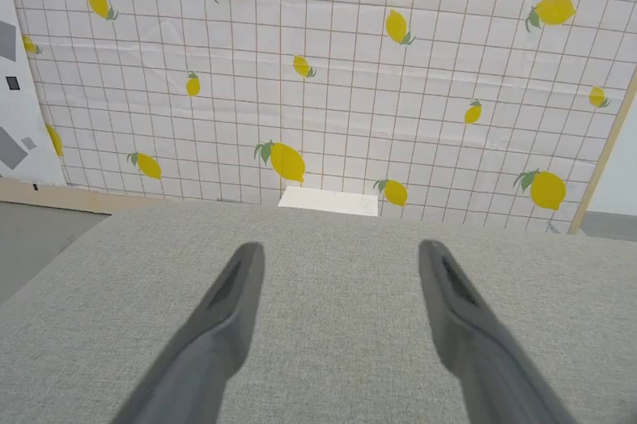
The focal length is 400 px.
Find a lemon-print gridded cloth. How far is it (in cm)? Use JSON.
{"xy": [421, 75], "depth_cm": 73.3}
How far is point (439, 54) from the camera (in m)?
0.71
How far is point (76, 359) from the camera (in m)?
0.23
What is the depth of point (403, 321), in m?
0.27
